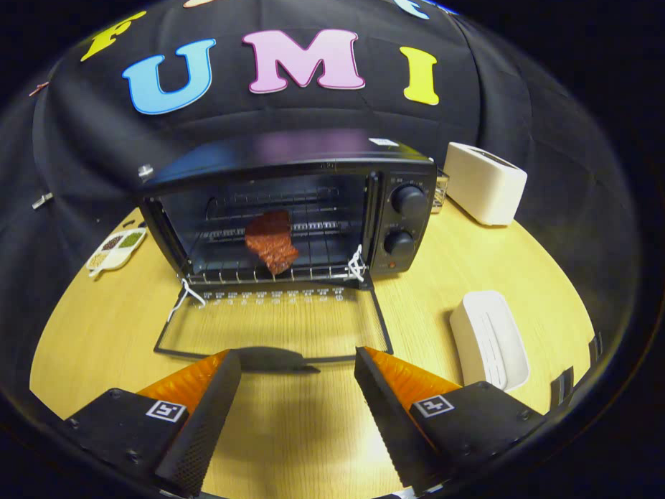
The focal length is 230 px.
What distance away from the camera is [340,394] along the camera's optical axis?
0.196 meters

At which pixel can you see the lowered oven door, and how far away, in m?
(272, 324), 0.264 m

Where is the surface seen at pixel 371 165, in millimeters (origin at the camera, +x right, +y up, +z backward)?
(39, 90, -207)

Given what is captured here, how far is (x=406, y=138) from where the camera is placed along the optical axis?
2.345ft

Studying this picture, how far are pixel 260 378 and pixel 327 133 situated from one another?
392 millimetres

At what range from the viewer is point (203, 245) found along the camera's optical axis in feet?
1.062

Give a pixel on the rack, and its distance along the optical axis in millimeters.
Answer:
(237,275), 269 millimeters

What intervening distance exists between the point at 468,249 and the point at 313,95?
2.078ft

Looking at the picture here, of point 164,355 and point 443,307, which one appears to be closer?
point 164,355

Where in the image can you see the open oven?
(287, 206)

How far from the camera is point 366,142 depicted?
0.894 feet

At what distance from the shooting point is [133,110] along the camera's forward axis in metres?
0.397

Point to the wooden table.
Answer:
[287, 435]

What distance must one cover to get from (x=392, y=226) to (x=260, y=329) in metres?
0.207

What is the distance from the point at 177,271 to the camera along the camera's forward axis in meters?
0.267

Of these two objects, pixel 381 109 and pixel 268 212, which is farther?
pixel 381 109

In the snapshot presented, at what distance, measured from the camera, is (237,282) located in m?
0.265

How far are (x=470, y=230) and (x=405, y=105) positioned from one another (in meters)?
0.543

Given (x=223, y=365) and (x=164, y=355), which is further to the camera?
(x=164, y=355)

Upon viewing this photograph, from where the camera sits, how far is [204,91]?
0.465 meters

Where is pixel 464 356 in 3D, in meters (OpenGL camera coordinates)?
(0.158, -0.134, -0.211)
